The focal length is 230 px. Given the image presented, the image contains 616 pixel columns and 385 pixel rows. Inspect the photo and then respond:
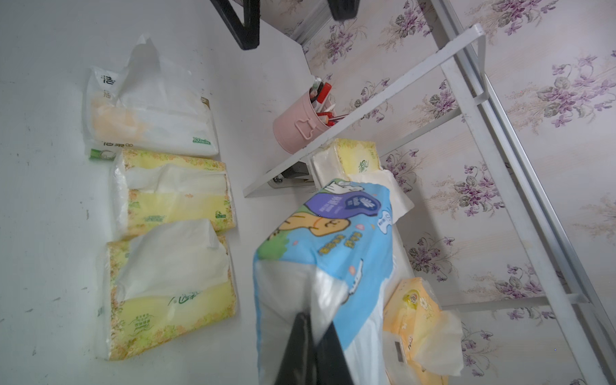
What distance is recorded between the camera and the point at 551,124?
0.47 meters

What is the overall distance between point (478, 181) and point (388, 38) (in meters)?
0.43

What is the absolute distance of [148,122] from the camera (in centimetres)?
27.6

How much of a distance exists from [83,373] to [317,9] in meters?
0.91

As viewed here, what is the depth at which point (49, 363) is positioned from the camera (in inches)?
7.65

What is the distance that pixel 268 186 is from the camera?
456 mm

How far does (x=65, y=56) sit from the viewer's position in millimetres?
279

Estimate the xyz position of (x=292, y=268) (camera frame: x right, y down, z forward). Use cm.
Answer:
(-0.6, 2.9, 9.4)

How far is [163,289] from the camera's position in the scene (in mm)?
227

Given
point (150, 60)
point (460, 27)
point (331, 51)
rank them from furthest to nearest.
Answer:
point (331, 51), point (460, 27), point (150, 60)

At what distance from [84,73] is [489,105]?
0.72 metres

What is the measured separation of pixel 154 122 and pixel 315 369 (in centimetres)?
31.3

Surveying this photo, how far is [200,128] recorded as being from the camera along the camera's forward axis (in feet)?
1.07

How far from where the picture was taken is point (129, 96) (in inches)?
10.46

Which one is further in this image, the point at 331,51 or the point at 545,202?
the point at 331,51

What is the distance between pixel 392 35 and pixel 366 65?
0.311 ft

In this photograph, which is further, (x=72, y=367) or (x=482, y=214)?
(x=482, y=214)

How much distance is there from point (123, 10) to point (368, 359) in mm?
522

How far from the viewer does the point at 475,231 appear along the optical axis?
568 millimetres

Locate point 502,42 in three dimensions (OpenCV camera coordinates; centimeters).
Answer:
(43.2, -31.1, 50.8)

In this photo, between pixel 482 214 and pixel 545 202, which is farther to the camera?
pixel 482 214

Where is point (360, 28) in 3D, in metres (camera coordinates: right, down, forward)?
(0.158, -0.461, 0.694)

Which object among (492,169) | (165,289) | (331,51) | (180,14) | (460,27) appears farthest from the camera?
(331,51)
